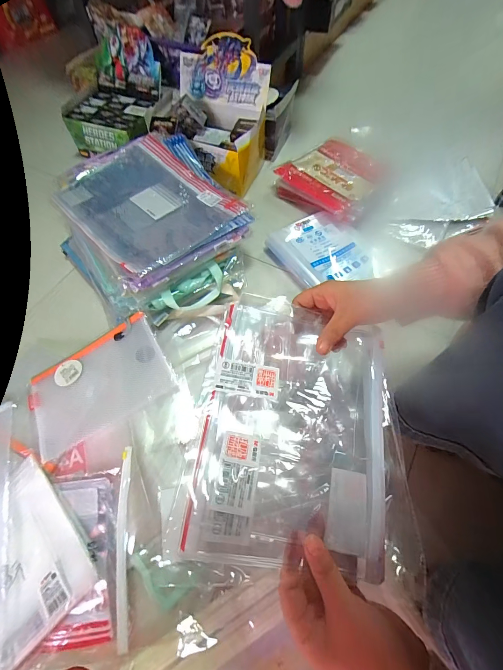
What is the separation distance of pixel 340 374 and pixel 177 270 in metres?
0.371

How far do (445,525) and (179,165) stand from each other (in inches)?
32.24

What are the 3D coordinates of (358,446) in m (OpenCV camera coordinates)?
(0.104, 0.109, 0.300)

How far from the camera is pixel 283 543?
253mm

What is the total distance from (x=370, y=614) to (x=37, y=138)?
1.590m

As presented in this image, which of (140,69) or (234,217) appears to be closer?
(234,217)

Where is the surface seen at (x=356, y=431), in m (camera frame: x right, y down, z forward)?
(0.105, 0.097, 0.307)

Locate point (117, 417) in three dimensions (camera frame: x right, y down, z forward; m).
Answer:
(-0.210, 0.130, 0.481)

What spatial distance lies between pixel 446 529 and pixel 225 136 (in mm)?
937

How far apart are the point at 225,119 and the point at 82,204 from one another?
466 millimetres

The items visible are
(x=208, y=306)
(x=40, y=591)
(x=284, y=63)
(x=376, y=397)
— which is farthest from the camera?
(x=284, y=63)

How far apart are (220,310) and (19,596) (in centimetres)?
50.1

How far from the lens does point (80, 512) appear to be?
432 mm

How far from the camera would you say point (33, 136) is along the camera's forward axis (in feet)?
3.779

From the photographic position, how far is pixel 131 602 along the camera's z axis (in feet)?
1.291

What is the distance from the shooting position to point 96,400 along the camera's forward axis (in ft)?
1.637

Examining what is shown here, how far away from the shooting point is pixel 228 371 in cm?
31.0

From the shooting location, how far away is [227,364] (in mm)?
314

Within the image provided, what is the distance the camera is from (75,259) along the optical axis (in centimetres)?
68.1

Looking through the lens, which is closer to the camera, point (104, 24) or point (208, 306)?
point (208, 306)

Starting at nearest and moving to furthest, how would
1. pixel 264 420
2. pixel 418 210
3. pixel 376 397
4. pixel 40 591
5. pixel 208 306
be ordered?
1. pixel 264 420
2. pixel 376 397
3. pixel 40 591
4. pixel 208 306
5. pixel 418 210

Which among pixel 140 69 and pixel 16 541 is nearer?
pixel 16 541

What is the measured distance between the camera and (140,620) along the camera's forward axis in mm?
386
